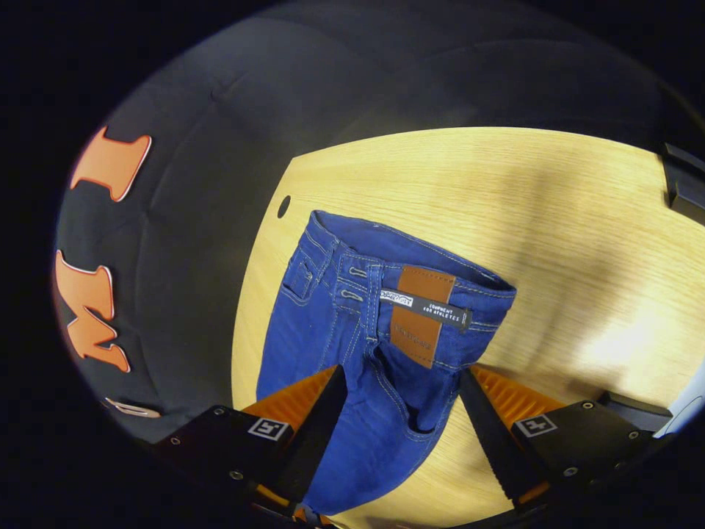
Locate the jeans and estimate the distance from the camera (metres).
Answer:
(367, 344), 0.172 metres

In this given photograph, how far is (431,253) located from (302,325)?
188 millimetres

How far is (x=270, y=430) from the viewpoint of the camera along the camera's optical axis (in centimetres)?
6.4

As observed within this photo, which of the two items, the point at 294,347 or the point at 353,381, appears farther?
the point at 294,347

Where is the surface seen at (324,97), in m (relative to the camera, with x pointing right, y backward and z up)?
(-0.100, -0.462, 0.487)

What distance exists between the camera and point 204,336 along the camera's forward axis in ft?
1.828

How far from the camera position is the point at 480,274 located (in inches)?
5.44

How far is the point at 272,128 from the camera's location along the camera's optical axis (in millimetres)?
462

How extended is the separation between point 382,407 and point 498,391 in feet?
0.329

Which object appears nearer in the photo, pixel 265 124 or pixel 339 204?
pixel 339 204

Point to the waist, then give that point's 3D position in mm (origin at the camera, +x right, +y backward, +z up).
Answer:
[404, 272], at (33, -147, -6)

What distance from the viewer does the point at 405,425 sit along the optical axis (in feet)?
0.422

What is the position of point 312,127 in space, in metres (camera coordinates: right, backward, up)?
(-0.124, -0.516, 0.403)

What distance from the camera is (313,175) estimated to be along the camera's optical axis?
1.321 ft

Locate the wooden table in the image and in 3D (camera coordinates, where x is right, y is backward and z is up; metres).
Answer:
(587, 220), at (0.140, -0.087, 0.033)

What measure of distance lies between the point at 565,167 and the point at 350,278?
20.0 cm

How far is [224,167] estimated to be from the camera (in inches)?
17.12

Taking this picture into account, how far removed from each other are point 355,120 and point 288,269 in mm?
481

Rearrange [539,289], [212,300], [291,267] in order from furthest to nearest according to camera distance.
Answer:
[212,300]
[291,267]
[539,289]

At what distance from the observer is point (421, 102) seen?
484mm
